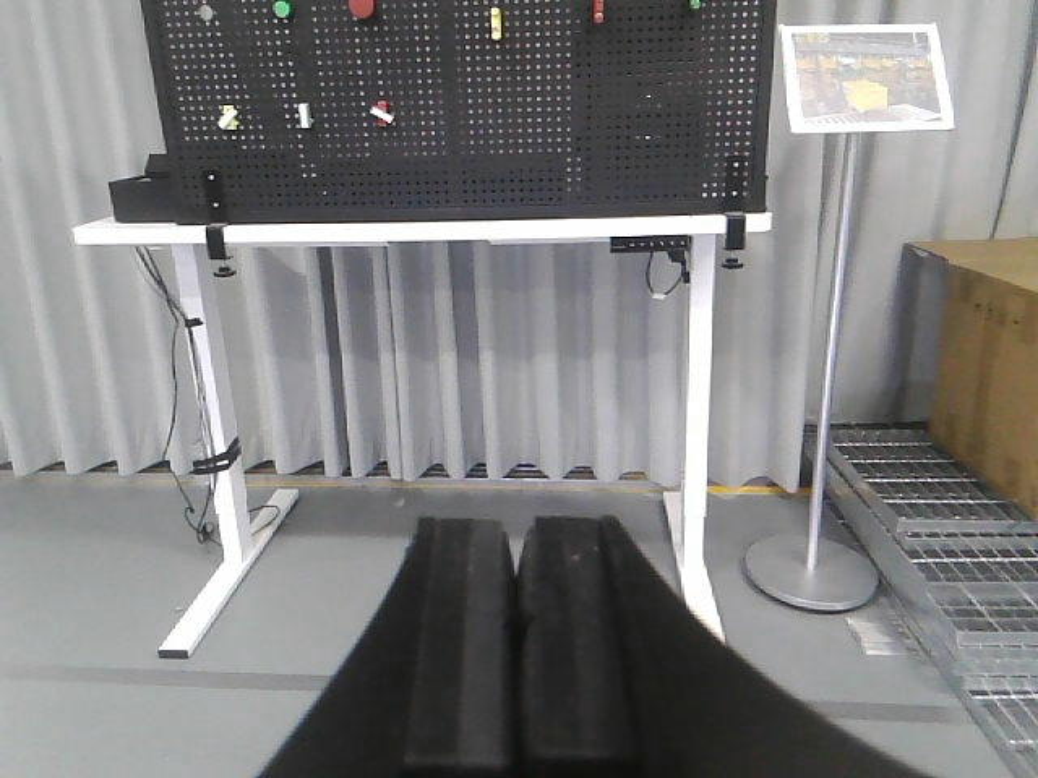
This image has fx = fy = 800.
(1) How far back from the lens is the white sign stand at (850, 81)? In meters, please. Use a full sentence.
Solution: The camera's distance to the white sign stand at (850, 81) comes out to 1.452 m.
